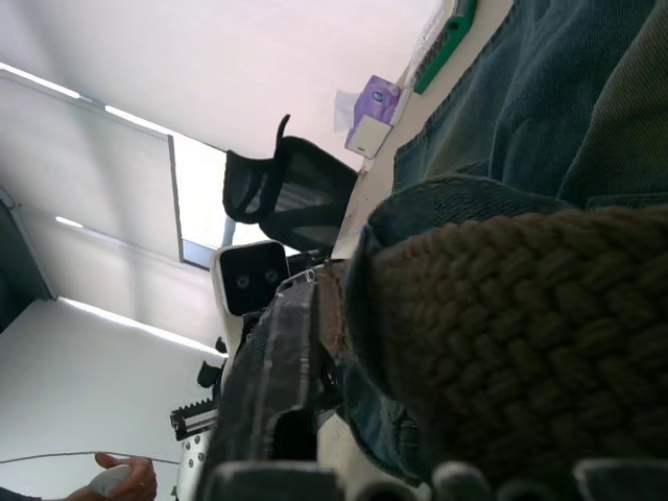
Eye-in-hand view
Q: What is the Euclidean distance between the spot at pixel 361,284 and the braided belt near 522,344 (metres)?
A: 0.048 metres.
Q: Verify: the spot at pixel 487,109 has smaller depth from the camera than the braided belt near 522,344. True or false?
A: False.
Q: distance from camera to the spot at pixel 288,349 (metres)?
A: 0.075 metres.
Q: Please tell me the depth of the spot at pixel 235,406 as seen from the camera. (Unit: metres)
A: 0.067 metres.
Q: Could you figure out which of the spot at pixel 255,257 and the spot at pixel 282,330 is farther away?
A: The spot at pixel 255,257.
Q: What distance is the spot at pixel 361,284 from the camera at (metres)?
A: 0.106 metres.
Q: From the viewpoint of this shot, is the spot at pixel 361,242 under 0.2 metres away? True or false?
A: True.
